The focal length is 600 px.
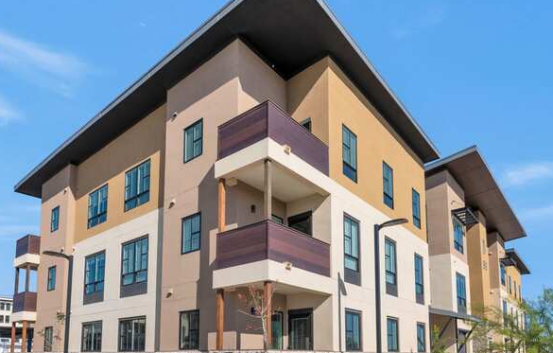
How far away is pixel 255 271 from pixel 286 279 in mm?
1129

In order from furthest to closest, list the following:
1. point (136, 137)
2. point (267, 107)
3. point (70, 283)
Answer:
point (136, 137)
point (70, 283)
point (267, 107)

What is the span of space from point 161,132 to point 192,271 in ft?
25.9

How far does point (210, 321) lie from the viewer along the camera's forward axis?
21.0 m

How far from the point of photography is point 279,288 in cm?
2045

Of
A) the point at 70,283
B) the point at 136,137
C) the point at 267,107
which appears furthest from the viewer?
the point at 136,137

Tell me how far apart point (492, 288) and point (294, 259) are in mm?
35823

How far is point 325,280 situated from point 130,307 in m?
10.2

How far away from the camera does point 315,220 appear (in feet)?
74.2

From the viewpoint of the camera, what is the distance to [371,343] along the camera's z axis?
2438cm

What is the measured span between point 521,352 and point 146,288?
15.4m

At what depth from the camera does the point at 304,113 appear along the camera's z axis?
24.2m

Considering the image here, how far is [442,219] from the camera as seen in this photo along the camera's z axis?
38490 mm

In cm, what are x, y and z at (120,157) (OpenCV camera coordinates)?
(-810, -98, 3078)

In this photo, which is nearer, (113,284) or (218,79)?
(218,79)

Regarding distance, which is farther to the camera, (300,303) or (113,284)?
(113,284)

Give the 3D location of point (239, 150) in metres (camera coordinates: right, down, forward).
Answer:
(-1.28, -0.92, 20.61)

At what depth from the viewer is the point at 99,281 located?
30014 mm

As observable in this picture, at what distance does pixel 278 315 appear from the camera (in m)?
21.8

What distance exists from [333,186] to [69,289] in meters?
11.7

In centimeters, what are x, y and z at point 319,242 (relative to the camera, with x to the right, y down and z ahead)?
(152, 236, 2130)

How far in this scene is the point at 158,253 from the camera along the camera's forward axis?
2557 centimetres

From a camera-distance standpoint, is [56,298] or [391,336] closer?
[391,336]
